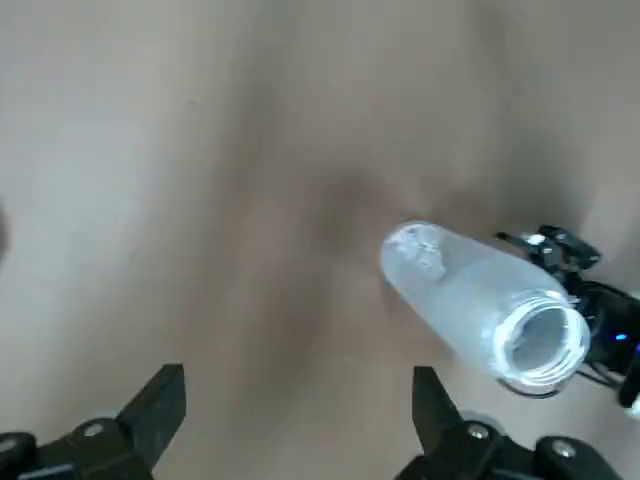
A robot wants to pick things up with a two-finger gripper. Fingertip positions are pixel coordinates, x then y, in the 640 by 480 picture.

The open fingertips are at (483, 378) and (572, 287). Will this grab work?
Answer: Yes

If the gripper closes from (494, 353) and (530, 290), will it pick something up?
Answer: No

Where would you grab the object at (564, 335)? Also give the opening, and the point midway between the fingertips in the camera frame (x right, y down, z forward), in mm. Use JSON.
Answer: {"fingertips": [[477, 374], [548, 268]], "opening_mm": 90, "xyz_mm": [135, 54, 273]}

